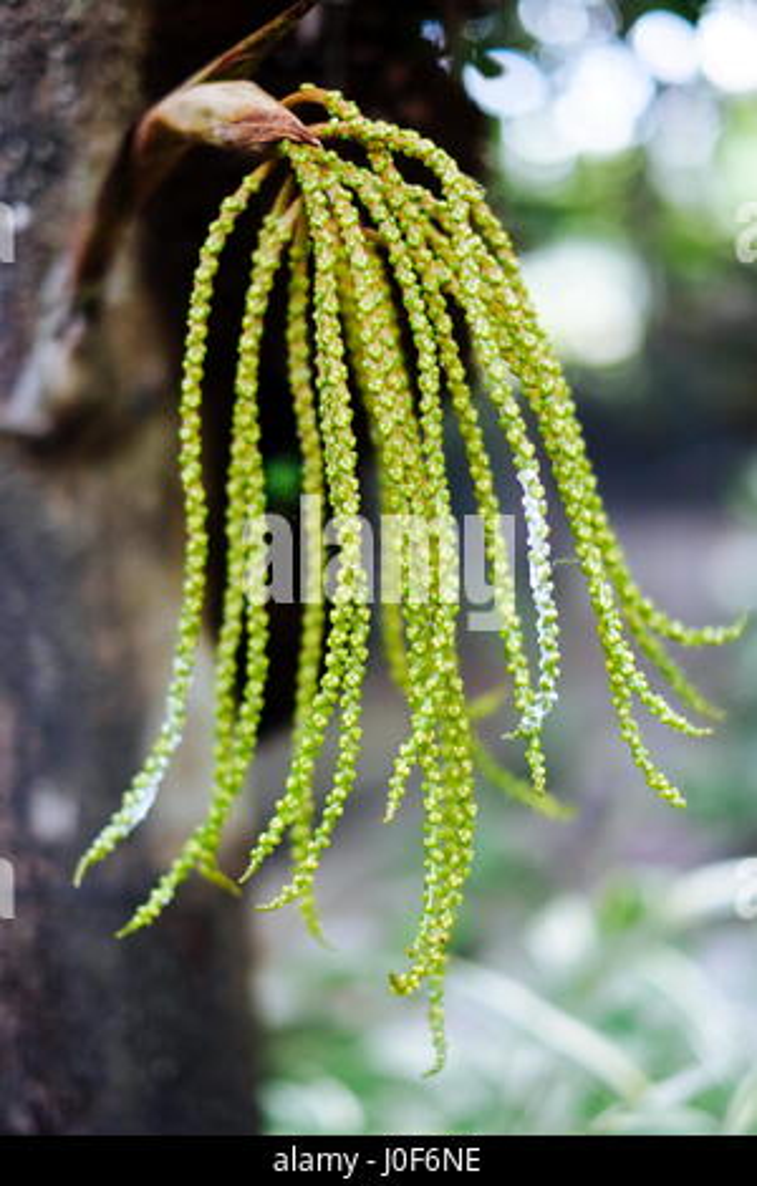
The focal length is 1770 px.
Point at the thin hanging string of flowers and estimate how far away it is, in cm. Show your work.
Pixel: (402, 382)
Endpoints: (387, 124), (440, 1063)
Size in the image = √((440 - 387)² + (1063 - 124)²) = 940 px
True size ≈ 20.0 cm
Distance = focal length · true size / size in the image = 1770 · 20.0 / 940 = 37.7 cm
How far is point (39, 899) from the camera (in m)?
0.505
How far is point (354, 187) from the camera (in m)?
0.374
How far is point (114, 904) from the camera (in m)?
0.529
